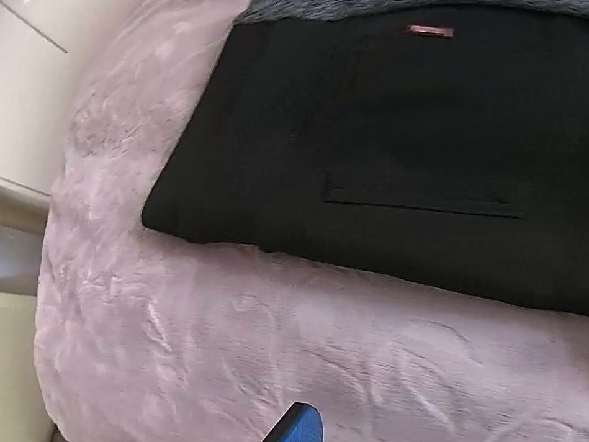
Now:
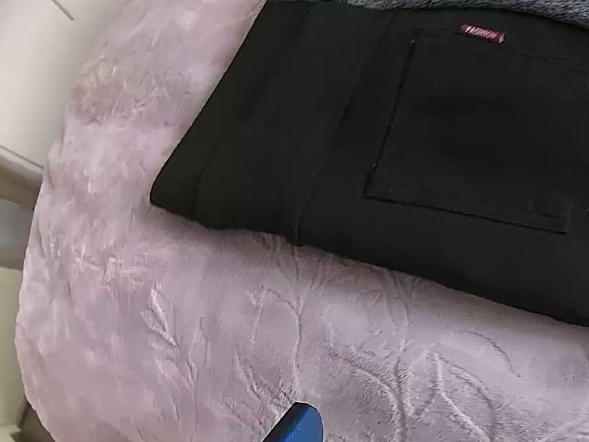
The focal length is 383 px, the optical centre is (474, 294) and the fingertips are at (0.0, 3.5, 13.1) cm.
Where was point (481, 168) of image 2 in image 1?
[432, 162]
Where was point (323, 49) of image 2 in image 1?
[283, 66]
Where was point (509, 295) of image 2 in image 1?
[467, 284]
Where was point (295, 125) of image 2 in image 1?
[261, 141]
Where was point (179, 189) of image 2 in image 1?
[164, 209]
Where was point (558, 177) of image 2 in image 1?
[509, 163]
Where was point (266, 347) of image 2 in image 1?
[249, 348]
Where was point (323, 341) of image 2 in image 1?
[297, 339]
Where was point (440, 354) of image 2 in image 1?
[403, 345]
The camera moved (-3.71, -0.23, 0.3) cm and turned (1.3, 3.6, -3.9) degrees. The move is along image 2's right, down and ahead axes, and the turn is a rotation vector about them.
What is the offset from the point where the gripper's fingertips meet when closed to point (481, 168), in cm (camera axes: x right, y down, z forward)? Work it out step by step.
Same point in image 1: (432, 162)
Lens distortion: small
Corrected for the turn = (432, 162) rotated by (-1.3, -3.6, 3.9) degrees = (417, 167)
Disparity in x = 417 - 481 = -64 px
Pixels from centre = 417 - 474 = -57 px
Depth = (focal length * move right - pixels from centre * move ahead) / disparity = (383 * (-3.71) - (-57) * 0.3) / (-64) = (-1420.93 - (-17.1)) / (-64) = -1403.83 / (-64) = 21.9 cm
Right of the camera ~ 0.4 cm
Down from the camera ~ -7.5 cm
Offset = (right, down, depth) - fingertips = (0.4, -7.5, 21.9) - (0.0, 3.5, 13.1) = (0.4, -11.0, 8.8) cm
Between the fingers? no
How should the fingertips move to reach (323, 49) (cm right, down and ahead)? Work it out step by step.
Same point in image 1: (283, 66)
Lens distortion: too large to triangulate
Depth by eye ~ 21.4 cm
Right of the camera ~ -10.7 cm
Down from the camera ~ -17.3 cm
Offset = (right, down, depth) - fingertips = (-10.7, -17.3, 21.4) - (0.0, 3.5, 13.1) = (-10.7, -20.8, 8.3) cm
Between the fingers? no
